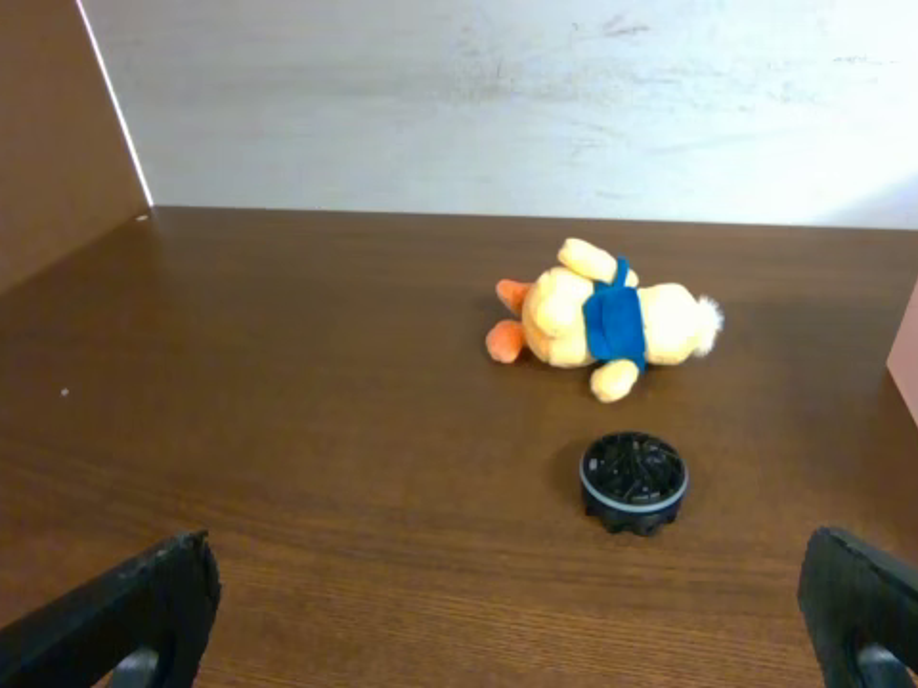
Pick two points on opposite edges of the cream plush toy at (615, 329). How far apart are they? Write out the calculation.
Physical size ≈ 14.4 cm
Endpoints: (497, 284), (687, 357)
Size in the image = √((687 - 497)² + (357 - 284)²) = 204 px
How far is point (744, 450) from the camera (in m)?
0.341
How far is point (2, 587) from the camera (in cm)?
28.8
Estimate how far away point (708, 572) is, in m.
0.279
